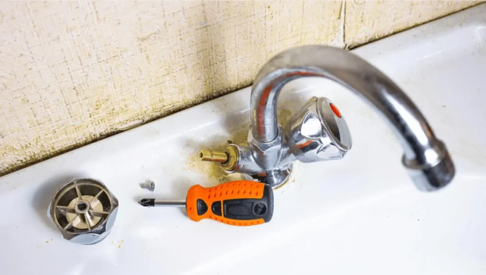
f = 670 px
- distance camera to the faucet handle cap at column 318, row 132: 19.8 inches.
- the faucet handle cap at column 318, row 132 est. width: 2.0 inches.
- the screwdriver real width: 1.3 inches.
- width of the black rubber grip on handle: 0.6 inches.
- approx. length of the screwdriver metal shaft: 1.5 inches.
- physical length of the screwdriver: 4.1 inches.
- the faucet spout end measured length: 1.0 inches.
